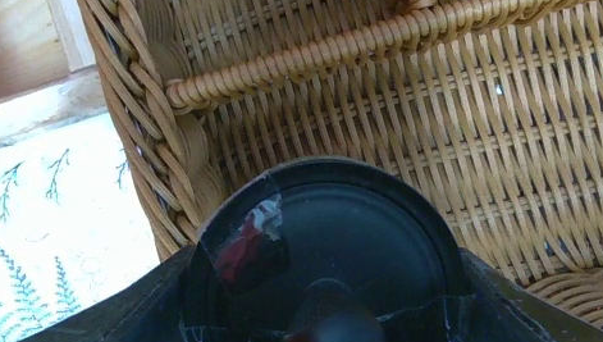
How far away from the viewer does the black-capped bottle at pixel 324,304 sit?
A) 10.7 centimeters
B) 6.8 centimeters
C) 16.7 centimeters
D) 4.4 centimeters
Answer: A) 10.7 centimeters
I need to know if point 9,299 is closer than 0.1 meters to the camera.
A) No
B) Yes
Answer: A) No
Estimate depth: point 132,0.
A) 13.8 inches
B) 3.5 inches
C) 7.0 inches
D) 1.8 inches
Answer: C) 7.0 inches
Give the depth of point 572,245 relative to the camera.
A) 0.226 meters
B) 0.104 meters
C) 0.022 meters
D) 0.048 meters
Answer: A) 0.226 meters
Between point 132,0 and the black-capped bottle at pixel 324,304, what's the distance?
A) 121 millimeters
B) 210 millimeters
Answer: A) 121 millimeters
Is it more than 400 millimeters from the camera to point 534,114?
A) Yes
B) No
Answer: B) No
